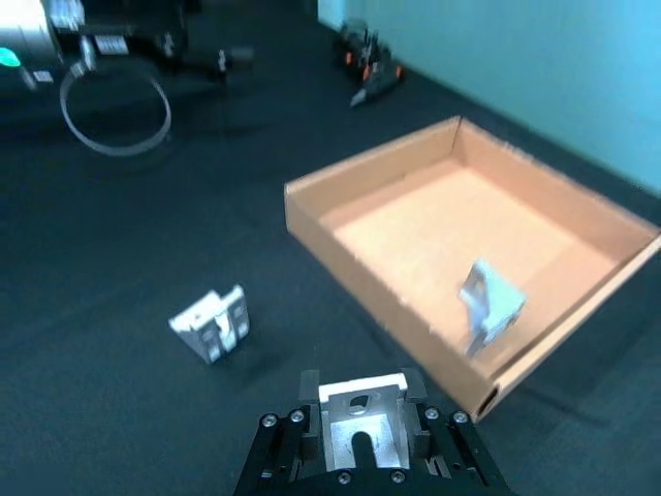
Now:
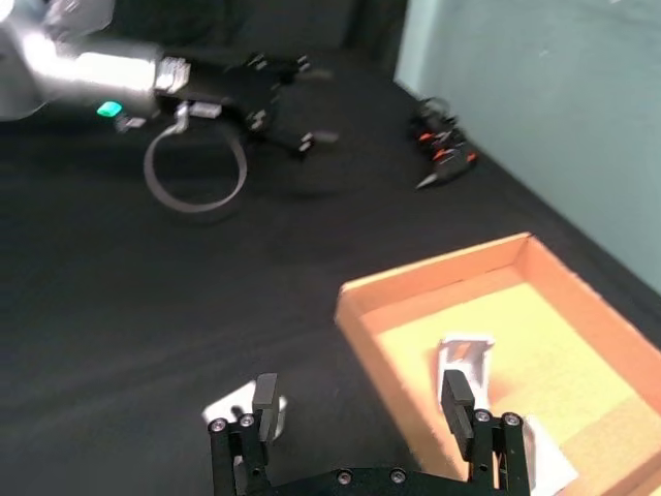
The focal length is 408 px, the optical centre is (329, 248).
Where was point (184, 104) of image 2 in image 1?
[86, 41]
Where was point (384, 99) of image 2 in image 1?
[306, 37]
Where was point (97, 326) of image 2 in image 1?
[45, 277]
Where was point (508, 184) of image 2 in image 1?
[438, 90]
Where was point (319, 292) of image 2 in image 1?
[267, 209]
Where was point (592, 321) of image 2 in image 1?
[530, 184]
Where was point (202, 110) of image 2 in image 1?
[106, 44]
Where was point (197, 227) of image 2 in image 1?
[134, 175]
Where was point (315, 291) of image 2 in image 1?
[263, 209]
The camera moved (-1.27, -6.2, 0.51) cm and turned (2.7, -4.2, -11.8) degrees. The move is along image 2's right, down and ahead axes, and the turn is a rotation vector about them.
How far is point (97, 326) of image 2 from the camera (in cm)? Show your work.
Match in image 1: (45, 277)
Lens distortion: small
With the camera's turn undone = (45, 277) rotated by (-2.7, 4.2, 11.8) degrees = (85, 241)
Parallax in y = 241 - 326 = -85 px
Pixels from centre = 241 - 248 = -7 px
Depth = (focal length × move down - pixels from centre × move ahead) / parallax = (408 × (-6.2) - (-7) × 0.51) / (-85) = (-2529.6 - (-3.57)) / (-85) = -2526.03 / (-85) = 29.7 cm
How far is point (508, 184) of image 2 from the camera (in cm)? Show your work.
Match in image 1: (438, 90)
Lens distortion: small
With the camera's turn undone = (438, 90) rotated by (-2.7, 4.2, 11.8) degrees = (497, 137)
Parallax in y = 137 - 184 = -47 px
Pixels from centre = 137 - 248 = -111 px
Depth = (focal length × move down - pixels from centre × move ahead) / parallax = (408 × (-6.2) - (-111) × 0.51) / (-47) = (-2529.6 - (-56.61)) / (-47) = -2472.99 / (-47) = 52.6 cm
